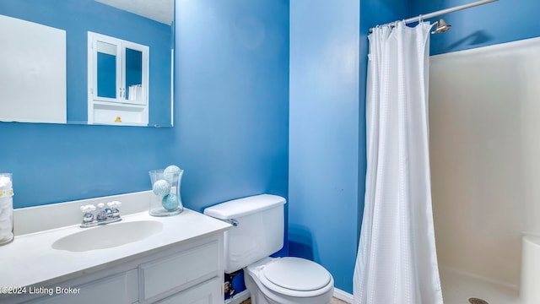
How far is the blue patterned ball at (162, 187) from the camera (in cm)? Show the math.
Opposite edges: (152, 188), (170, 188)
True size ≈ 8.8 cm
Size in pixels = 170 − 152 = 18 px
Focal length ≈ 260 px
Depth = focal length × true size / size in pixels = 260 × 8.8 / 18 = 127.1 cm
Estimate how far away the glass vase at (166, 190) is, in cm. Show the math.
Opposite edges: (163, 169), (163, 216)
True size ≈ 23.7 cm
Size in pixels = 216 − 169 = 47 px
Depth = focal length × true size / size in pixels = 260 × 23.7 / 47 = 131.1 cm
